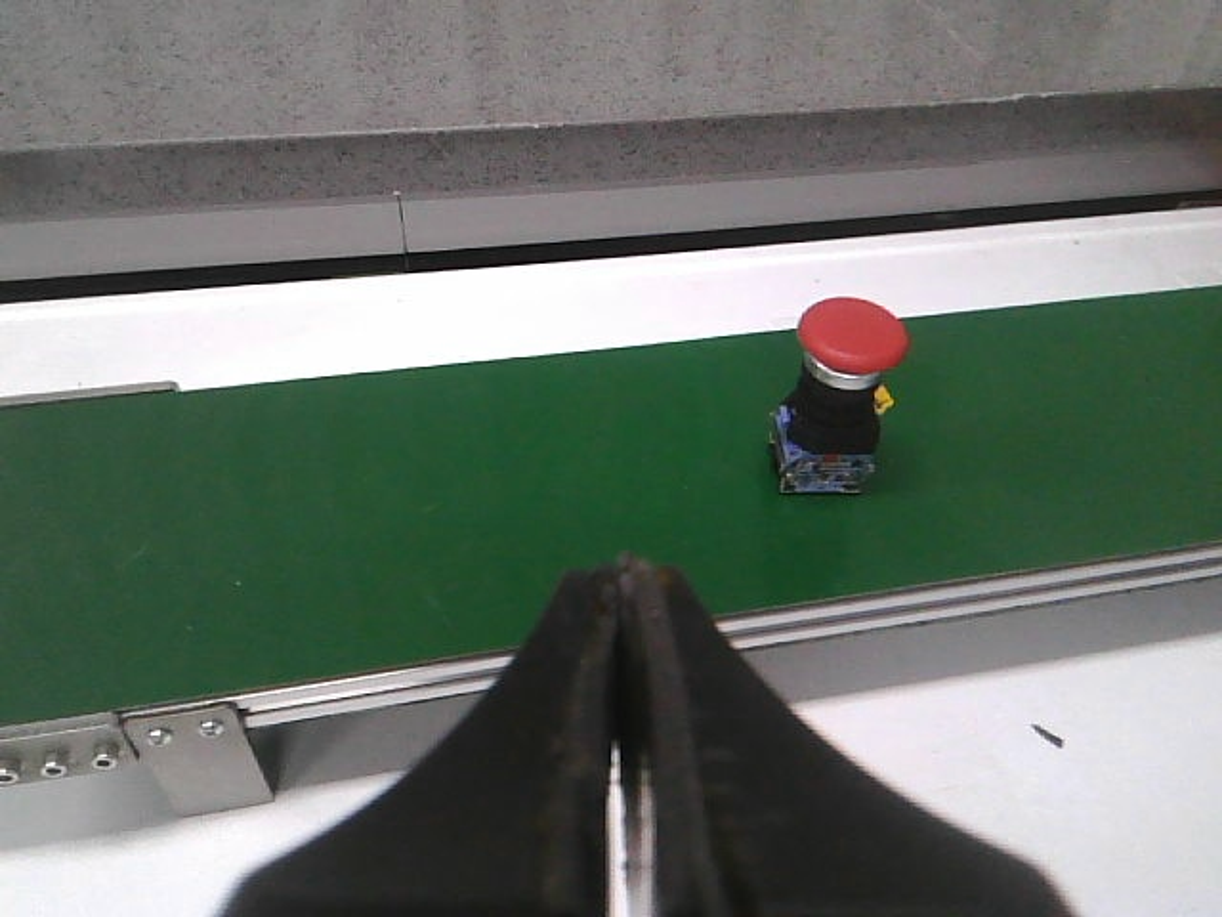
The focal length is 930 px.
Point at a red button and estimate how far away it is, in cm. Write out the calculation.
Position in the image: (846, 333)
Opposite edges: (799, 336), (907, 336)
Apparent size = 907 - 799 = 108 px
Actual size ≈ 3.8 cm
Distance from the camera = focal length * actual size / apparent size = 930 * 3.8 / 108 = 32.7 cm
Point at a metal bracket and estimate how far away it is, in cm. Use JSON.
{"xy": [79, 746], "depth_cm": 29.4}
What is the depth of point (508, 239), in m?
0.586
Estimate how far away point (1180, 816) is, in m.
0.352
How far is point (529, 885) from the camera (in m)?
0.058
